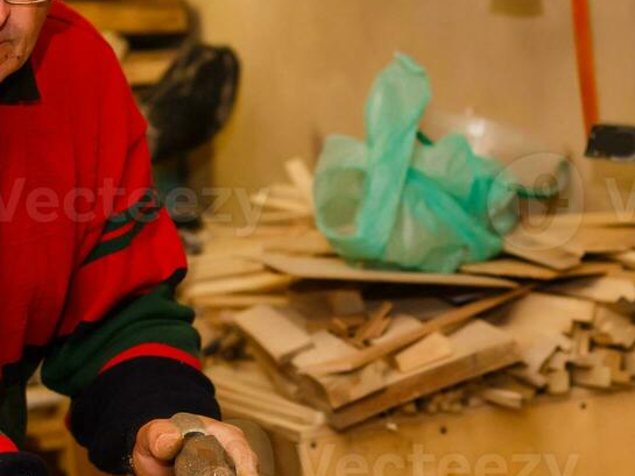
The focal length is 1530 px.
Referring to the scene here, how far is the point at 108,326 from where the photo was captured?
2.13m

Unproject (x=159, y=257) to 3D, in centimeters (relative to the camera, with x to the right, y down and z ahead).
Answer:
(-23, 3, 218)

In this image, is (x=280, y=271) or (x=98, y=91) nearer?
(x=98, y=91)

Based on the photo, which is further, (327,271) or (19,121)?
(327,271)

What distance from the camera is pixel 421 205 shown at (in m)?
3.13

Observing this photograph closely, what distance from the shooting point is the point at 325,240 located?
3459mm

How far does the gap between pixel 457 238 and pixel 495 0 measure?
0.82 metres

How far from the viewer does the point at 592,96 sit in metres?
3.23

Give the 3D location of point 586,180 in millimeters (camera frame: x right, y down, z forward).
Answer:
(607, -129, 3458)

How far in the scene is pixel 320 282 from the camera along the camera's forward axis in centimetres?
337

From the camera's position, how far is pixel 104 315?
84.1 inches

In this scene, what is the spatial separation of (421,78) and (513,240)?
39 centimetres

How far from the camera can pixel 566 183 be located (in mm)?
3483

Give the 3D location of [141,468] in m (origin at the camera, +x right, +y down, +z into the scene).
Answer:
(-0.22, 0.29, 1.94)

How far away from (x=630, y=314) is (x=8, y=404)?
1.39 metres

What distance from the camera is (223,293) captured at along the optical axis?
357cm

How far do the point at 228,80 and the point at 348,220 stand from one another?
208 centimetres

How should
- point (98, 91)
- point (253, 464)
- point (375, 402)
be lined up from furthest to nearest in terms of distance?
point (375, 402), point (98, 91), point (253, 464)

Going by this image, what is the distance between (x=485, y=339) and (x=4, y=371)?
1.14 m

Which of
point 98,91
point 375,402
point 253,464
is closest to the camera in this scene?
point 253,464

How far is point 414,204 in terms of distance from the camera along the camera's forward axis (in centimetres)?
313

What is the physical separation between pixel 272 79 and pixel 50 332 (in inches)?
118

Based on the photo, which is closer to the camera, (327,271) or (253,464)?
(253,464)
